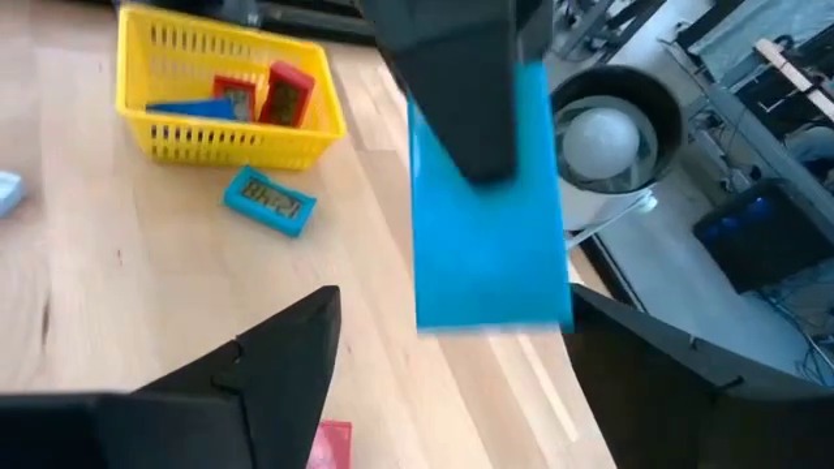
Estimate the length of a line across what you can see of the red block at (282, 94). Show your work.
True size ≈ 3.3 cm
Endpoints: (269, 91), (308, 100)
Apparent size = √((308 − 269)² + (100 − 91)²) = 40 px
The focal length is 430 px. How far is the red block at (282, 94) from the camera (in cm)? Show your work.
Depth = focal length × true size ÷ apparent size = 430 × 3.3 ÷ 40 = 35.5 cm
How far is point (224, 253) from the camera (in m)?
0.30
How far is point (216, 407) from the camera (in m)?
0.05
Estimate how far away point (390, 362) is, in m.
0.31
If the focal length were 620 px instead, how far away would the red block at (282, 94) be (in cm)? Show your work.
Depth = focal length × true size ÷ apparent size = 620 × 3.3 ÷ 40 = 51.1 cm
